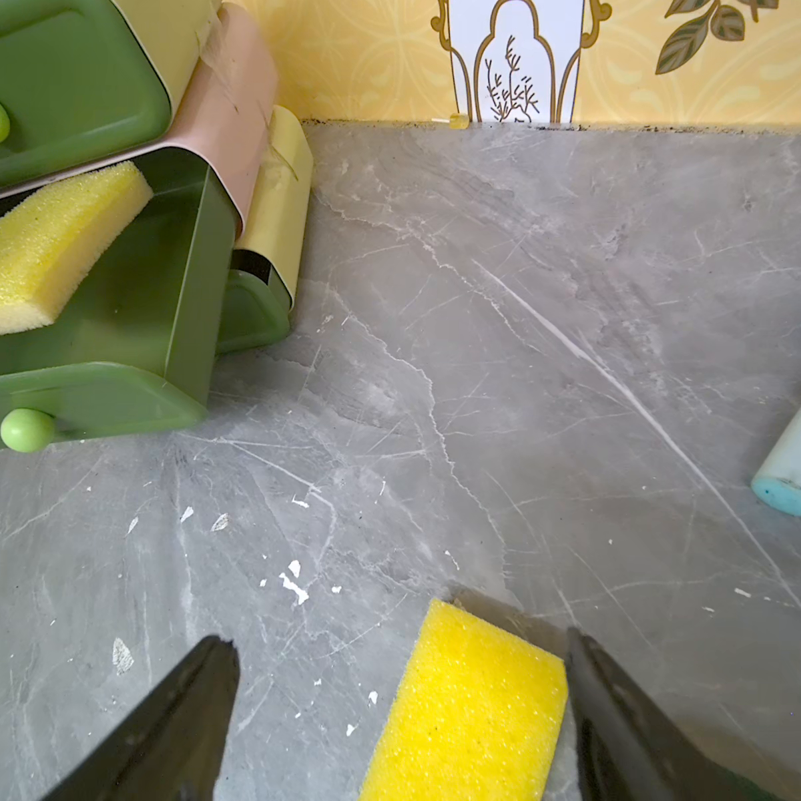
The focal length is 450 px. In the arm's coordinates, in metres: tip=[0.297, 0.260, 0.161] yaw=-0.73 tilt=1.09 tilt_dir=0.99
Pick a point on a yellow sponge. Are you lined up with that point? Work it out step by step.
Yellow sponge: at (477, 710)
Going straight down, the gripper lands at: (467, 704)
Error right in the image ≈ 0.004 m
Error up in the image ≈ -0.002 m
Image right, in the arm's axes = (cos(yaw), sin(yaw)) = (cos(-0.73), sin(-0.73)) = (0.745, -0.667)
Image up, in the arm's axes = (-sin(yaw), cos(yaw)) = (0.667, 0.745)
Move = error right × image right + error up × image up = 0.004 × (0.745, -0.667) + (-0.002) × (0.667, 0.745) = (0.002, -0.004) m
Target = tip + move = (0.297, 0.260) + (0.002, -0.004) = (0.299, 0.256) m
Length of the move = √(0.002² + (-0.004)²) = 0.004 m
Lined up (within 0.02 m)? 0.004 < 0.02, so yes
